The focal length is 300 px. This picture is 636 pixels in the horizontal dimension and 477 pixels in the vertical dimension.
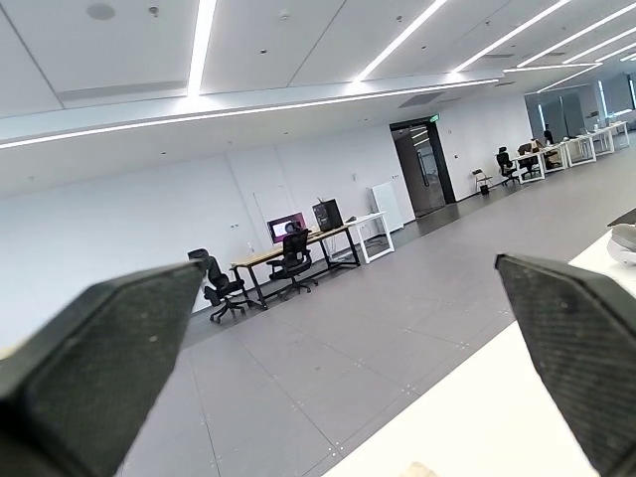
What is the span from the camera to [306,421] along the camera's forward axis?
1481 mm

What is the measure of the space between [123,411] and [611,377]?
3.57 inches

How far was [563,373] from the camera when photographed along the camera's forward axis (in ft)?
0.214

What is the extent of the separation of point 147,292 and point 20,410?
0.027m

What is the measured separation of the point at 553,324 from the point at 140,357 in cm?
9.0

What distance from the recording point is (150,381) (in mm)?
65

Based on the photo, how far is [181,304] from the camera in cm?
7.7

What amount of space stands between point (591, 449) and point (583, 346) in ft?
0.069

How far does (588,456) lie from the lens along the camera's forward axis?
0.197 ft

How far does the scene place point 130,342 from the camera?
0.060 m

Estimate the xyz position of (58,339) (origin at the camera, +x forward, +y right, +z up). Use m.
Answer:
(0.050, -0.046, -0.014)

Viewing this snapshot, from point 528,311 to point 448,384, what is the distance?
1.451ft

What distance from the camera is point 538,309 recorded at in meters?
0.073

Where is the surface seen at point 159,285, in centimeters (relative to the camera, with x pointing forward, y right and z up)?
(7.0, -4.1, -0.7)

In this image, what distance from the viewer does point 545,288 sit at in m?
0.070

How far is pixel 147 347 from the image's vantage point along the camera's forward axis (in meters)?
0.065

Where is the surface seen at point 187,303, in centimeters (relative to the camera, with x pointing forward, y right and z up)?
(8.0, -4.0, -1.3)
